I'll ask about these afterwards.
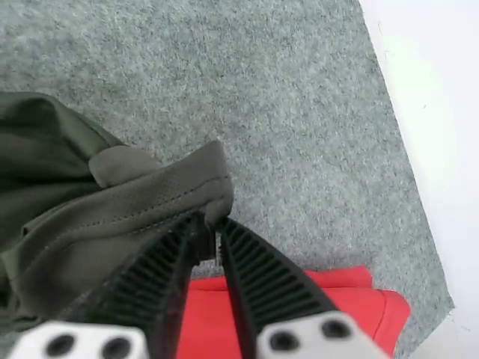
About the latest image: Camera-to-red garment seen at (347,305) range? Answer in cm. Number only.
23.5
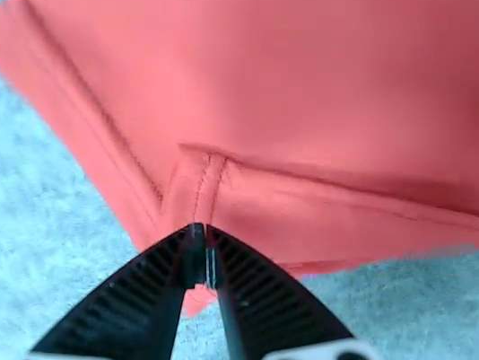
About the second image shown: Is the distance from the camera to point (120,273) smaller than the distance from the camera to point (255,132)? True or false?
true
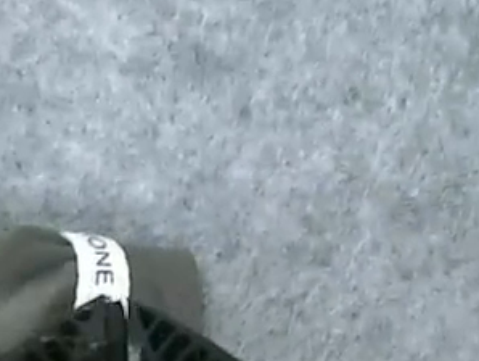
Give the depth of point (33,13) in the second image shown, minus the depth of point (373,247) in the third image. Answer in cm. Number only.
-4.0
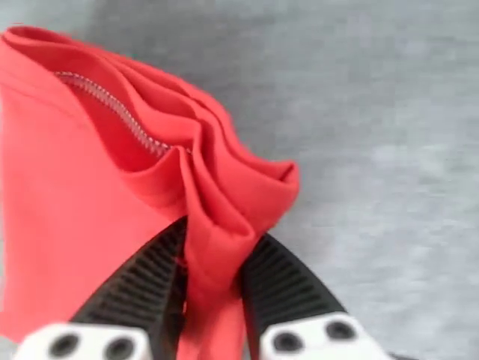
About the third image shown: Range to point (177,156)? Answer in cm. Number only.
14.7
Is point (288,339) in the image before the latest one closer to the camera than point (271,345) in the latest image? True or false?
false
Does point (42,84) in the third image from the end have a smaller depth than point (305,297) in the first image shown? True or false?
false
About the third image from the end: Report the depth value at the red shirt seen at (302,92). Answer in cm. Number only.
13.6
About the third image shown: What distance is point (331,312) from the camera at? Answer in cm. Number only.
15.6
